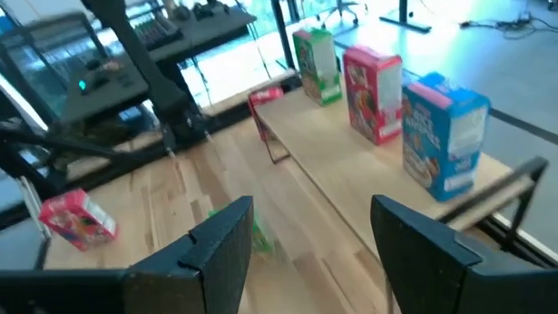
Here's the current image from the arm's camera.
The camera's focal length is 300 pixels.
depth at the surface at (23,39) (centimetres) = 148.4
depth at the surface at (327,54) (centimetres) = 47.4
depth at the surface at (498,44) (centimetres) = 240.9
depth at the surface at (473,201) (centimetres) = 27.9
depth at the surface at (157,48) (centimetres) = 110.8
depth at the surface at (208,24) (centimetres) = 118.9
